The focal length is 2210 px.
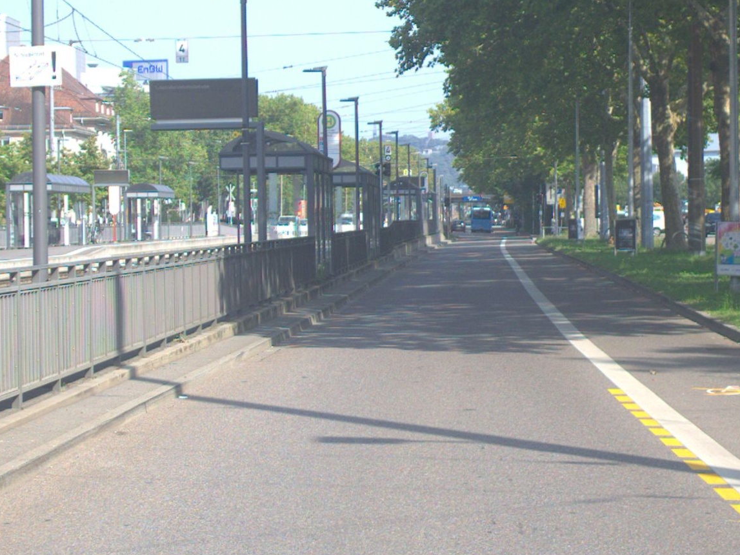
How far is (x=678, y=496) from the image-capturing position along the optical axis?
12.9 m

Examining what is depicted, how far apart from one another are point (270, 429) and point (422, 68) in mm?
39198

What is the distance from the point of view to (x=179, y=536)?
36.1 feet

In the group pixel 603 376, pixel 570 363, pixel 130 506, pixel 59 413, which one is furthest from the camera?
pixel 570 363

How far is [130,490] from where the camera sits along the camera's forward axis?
12.7 metres

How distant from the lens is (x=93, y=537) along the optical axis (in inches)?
425

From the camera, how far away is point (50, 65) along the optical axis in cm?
1685

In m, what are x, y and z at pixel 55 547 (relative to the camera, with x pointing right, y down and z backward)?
(-1.49, 1.27, -10.47)

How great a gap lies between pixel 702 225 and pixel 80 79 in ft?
179

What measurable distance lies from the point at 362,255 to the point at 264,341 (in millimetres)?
24279

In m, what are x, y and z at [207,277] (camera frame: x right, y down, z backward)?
(-1.80, 0.01, -24.43)

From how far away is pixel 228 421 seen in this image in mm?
17090

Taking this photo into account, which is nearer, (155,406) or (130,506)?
(130,506)

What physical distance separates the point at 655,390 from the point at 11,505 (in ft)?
32.7

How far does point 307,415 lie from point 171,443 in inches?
96.6

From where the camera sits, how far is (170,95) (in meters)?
34.1

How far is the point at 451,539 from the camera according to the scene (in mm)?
10929

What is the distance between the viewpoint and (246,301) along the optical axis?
91.7 ft

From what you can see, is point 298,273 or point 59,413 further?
point 298,273

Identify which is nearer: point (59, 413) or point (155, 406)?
point (59, 413)

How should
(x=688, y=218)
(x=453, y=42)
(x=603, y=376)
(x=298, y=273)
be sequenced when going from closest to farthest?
(x=603, y=376)
(x=298, y=273)
(x=453, y=42)
(x=688, y=218)

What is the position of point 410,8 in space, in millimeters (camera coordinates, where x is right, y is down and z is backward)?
(1051, -7013, -58008)

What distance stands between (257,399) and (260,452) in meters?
4.72
